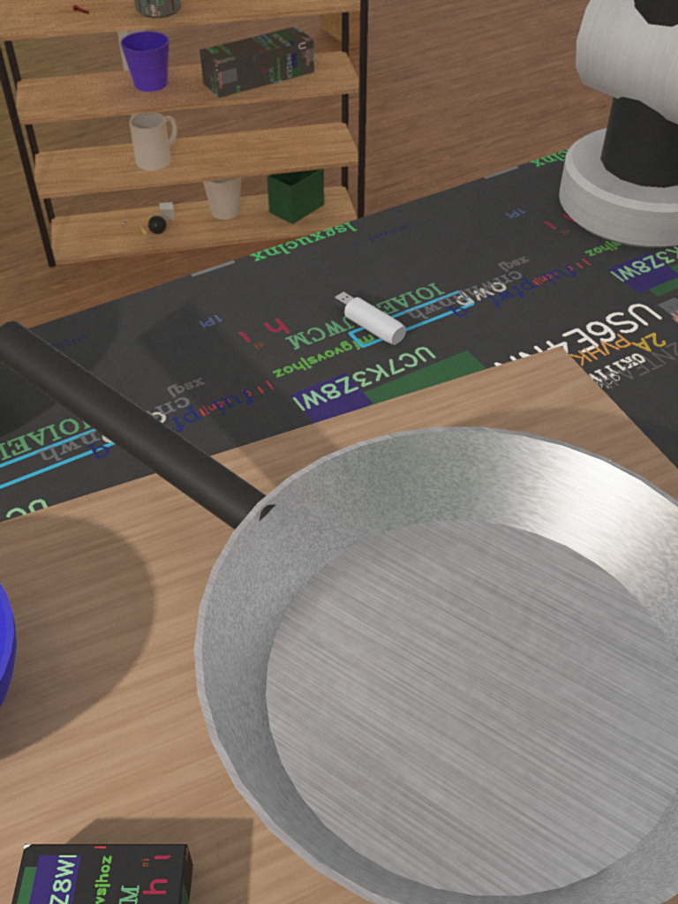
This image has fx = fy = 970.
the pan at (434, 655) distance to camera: 442 mm
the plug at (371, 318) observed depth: 602 mm
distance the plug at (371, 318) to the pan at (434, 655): 238 mm
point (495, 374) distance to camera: 581 mm
